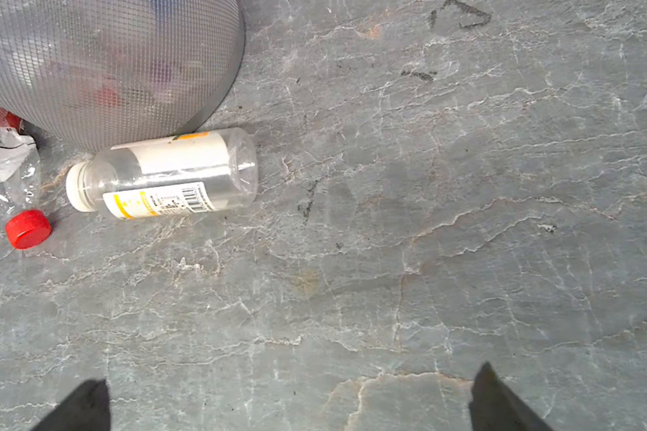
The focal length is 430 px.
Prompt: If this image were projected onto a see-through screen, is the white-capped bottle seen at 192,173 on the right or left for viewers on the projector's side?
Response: left

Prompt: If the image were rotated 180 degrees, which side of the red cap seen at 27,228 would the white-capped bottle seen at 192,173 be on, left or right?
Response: left

